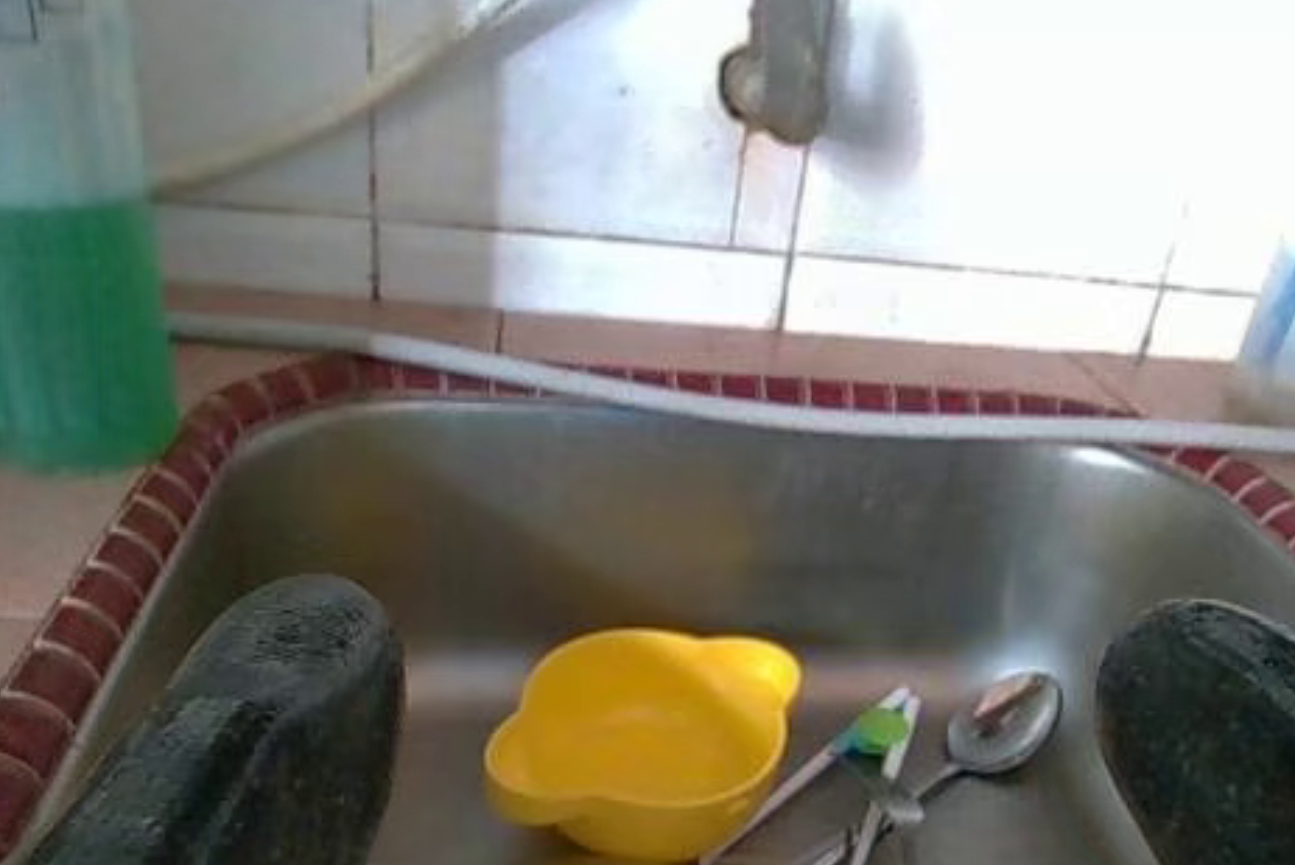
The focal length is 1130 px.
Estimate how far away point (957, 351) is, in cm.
53.3
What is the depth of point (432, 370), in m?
0.440
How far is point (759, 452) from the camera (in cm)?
46.2
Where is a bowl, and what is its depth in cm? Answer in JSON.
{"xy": [639, 746], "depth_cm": 42.9}
